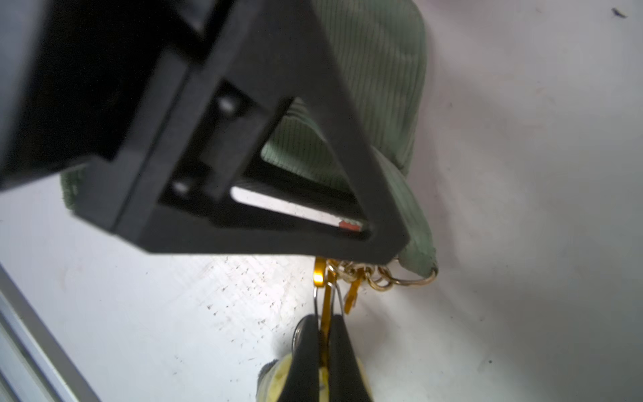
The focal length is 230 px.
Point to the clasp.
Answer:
(319,276)

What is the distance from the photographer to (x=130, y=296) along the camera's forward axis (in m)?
0.179

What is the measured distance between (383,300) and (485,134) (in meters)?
0.130

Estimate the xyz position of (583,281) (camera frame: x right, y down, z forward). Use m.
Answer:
(0.173, 0.051, 0.148)

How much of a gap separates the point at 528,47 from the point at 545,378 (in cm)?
21.0

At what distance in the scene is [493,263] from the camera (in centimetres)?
15.3

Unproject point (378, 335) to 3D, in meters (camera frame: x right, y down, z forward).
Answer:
(0.040, 0.089, 0.157)

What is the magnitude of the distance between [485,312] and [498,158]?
0.099 metres

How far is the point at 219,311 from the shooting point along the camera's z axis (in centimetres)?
17.0

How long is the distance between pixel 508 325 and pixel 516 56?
0.174 meters

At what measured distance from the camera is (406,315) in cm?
15.7

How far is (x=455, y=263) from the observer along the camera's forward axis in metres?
0.156

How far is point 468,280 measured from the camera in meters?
0.154

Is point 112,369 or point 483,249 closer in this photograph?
point 483,249

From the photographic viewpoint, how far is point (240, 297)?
0.169 metres

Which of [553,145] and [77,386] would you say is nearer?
[553,145]

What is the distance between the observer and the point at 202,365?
0.169m
